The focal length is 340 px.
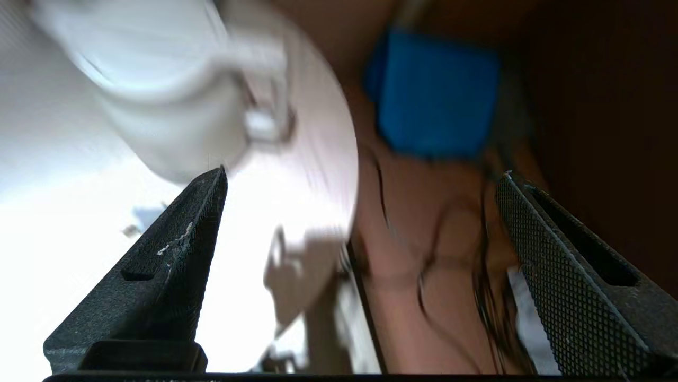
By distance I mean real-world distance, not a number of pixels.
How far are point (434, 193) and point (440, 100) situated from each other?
0.203 metres

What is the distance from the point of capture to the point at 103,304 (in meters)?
0.066

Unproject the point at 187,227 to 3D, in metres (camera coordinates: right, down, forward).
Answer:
(-0.038, 0.009, 0.085)

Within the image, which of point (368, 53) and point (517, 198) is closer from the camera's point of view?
point (517, 198)

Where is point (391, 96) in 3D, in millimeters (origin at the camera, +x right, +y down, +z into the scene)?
(106, -196, 703)

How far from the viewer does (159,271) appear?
0.239 feet

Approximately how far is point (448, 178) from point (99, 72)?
0.690 m

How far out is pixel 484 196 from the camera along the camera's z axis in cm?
77.3

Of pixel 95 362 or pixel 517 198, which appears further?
pixel 517 198

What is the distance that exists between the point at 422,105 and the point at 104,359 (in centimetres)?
73.5

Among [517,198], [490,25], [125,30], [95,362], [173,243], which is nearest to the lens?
[95,362]

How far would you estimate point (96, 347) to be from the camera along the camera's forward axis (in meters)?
0.057

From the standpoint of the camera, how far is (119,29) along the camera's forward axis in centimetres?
23.0

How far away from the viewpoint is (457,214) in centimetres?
74.2

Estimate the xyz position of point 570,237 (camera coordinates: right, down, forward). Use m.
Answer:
(0.060, 0.012, 0.087)

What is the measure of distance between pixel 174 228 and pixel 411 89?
2.276ft

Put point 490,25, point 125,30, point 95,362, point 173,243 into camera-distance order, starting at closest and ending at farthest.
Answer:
point 95,362 → point 173,243 → point 125,30 → point 490,25

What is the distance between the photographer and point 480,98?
765 mm

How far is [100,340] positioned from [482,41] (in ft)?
2.869

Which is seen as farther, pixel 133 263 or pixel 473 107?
pixel 473 107

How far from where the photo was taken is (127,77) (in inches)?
8.91

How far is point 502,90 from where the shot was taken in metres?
0.798

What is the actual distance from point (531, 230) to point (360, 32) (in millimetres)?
720
